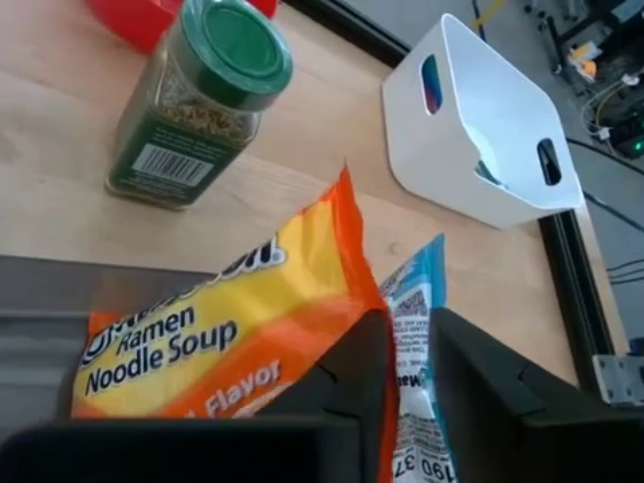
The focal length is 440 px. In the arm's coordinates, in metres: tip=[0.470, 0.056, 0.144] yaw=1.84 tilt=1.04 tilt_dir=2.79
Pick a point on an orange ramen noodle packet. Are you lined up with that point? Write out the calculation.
Orange ramen noodle packet: at (212, 334)
Where the gripper would land if lowered straight down: (173, 378)
Offset right in the image ≈ -0.026 m (measured parallel to the ground, though from here the point appears right of the landing spot)
Offset up in the image ≈ 0.001 m
Image right, in the arm's axes = (cos(yaw), sin(yaw)) = (cos(1.84), sin(1.84)) = (-0.266, 0.964)
Image up, in the arm's axes = (-sin(yaw), cos(yaw)) = (-0.964, -0.266)
Move = offset right · image right + offset up · image up = -0.026 · (-0.266, 0.964) + 0.001 · (-0.964, -0.266) = (0.006, -0.025) m
New position = tip + move = (0.470, 0.056) + (0.006, -0.025) = (0.476, 0.031) m
Distance to move = √(0.006² + (-0.025)²) = 0.026 m
Lined up (within 0.02 m)? 0.026 ≥ 0.02, so no
